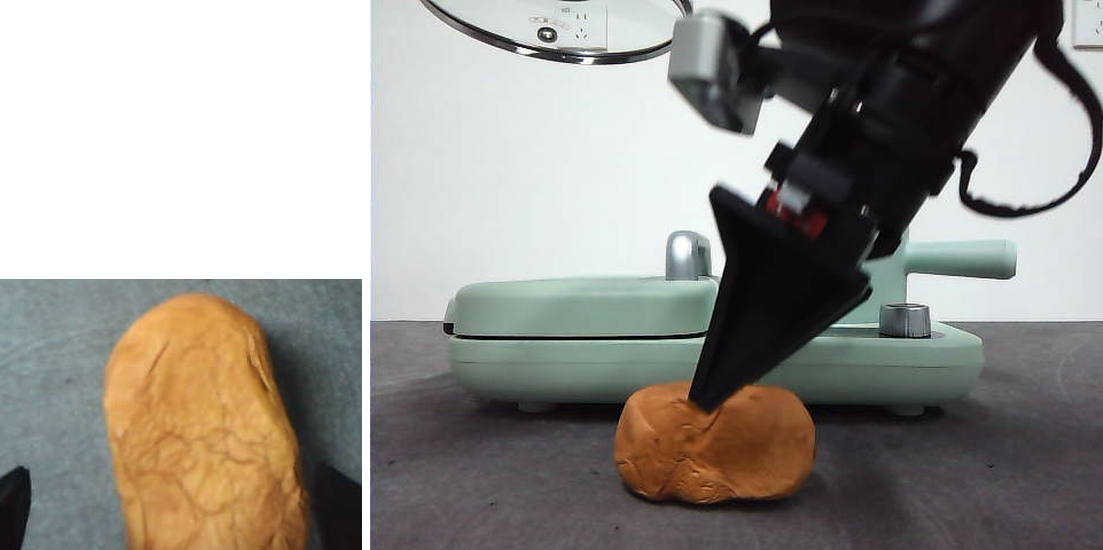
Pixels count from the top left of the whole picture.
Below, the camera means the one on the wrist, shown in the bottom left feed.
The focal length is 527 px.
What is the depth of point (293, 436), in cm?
13.1
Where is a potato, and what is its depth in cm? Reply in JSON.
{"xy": [202, 463], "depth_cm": 12.6}
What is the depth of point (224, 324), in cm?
13.7
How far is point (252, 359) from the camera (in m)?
0.135
